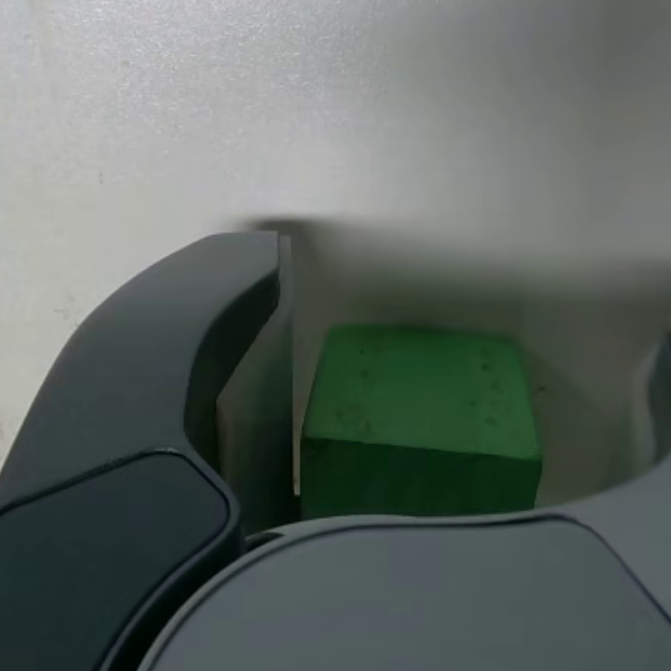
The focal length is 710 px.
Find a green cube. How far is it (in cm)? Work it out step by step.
Position in the image: (419, 424)
Endpoints: (306, 421), (531, 421)
Apparent size = 531 - 306 = 225 px
Real size ≈ 3.7 cm
Distance from the camera = focal length × real size / apparent size = 710 × 3.7 / 225 = 11.7 cm
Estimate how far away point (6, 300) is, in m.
0.166
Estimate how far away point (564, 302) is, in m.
0.139
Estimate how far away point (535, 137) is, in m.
0.124
